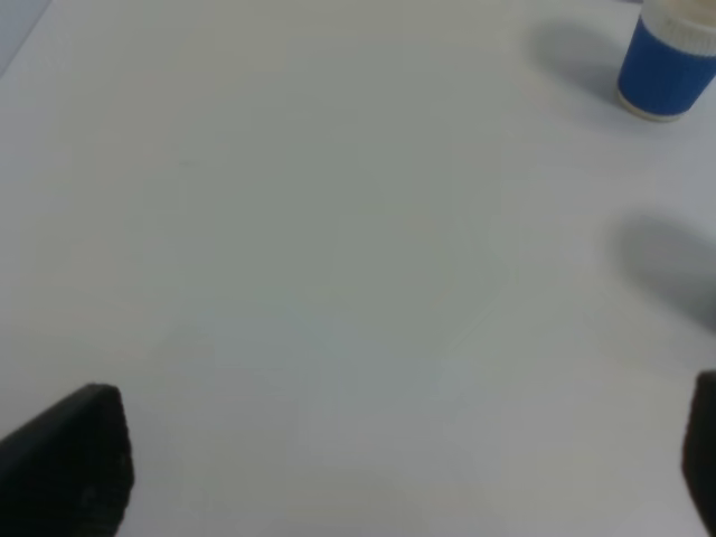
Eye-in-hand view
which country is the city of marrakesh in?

marrakesh is in morocco.

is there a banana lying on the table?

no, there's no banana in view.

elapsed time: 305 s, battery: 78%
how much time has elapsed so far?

305 seconds have elapsed.

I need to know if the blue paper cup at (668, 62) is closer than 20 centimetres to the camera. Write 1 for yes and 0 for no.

0

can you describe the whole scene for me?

it's a close view of a pale, mostly empty surface with soft shadows on the right. a blue and white cup-like object sits in the top right corner, partly cut off. dark gripper fingers poke in at the bottom left and right edges.

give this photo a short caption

a mostly bare pale tabletop

